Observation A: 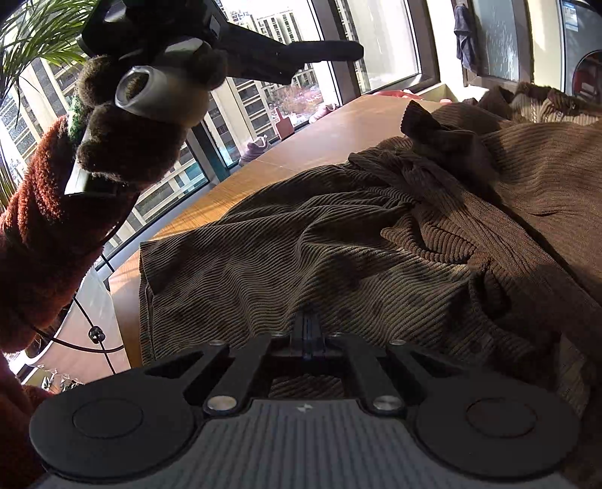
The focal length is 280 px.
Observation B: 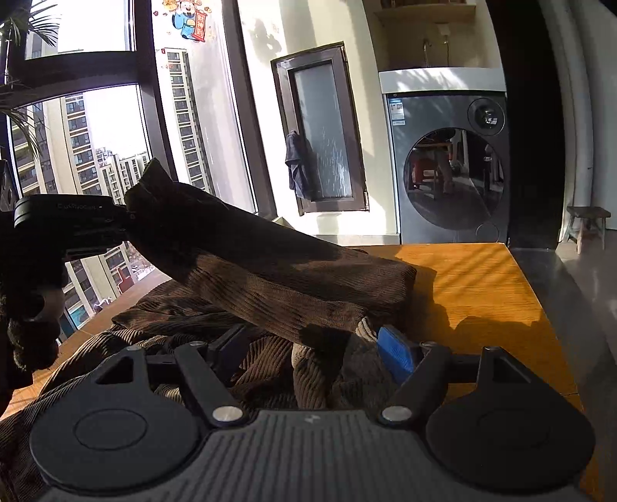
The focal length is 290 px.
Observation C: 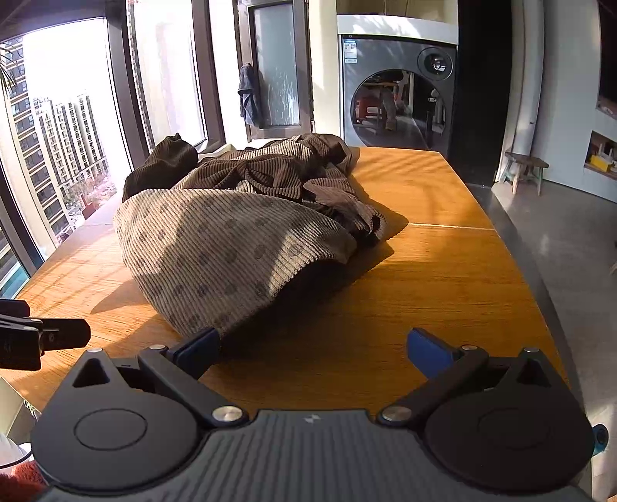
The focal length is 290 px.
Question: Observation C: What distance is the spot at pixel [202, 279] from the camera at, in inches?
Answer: 7.5 in

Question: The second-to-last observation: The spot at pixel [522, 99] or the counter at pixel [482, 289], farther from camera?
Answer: The spot at pixel [522, 99]

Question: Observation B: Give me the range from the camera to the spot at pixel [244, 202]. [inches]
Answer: 70.5 in

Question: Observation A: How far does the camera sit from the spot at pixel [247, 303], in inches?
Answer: 7.8 in

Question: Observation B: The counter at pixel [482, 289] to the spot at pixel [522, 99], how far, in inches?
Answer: 51.6 in

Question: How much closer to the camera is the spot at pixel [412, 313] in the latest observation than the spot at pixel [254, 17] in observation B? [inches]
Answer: 40.8 in

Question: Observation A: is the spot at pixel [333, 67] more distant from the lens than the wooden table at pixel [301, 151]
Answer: Yes

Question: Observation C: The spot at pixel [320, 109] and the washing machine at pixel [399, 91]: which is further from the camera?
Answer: The spot at pixel [320, 109]

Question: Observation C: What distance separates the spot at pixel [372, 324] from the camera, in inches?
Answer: 7.9 in

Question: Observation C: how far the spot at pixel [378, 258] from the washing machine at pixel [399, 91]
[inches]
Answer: 55.2 in

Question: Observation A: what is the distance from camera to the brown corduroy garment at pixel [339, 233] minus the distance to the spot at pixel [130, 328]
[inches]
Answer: -1.8 in

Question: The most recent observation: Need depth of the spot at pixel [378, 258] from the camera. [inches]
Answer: 10.1 in

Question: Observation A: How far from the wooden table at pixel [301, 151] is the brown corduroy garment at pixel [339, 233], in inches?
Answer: 8.5 in

